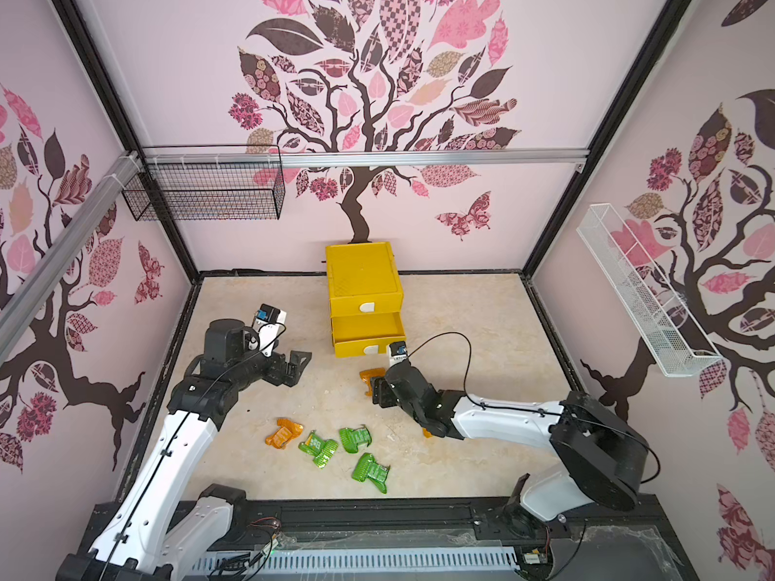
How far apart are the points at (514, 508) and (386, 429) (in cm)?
31.8
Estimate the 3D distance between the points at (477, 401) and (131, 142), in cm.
99.1
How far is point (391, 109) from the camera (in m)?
0.878
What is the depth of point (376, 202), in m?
1.083
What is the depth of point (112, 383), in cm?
85.1
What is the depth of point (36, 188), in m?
0.641
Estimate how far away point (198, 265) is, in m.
1.257
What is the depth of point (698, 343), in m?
0.658
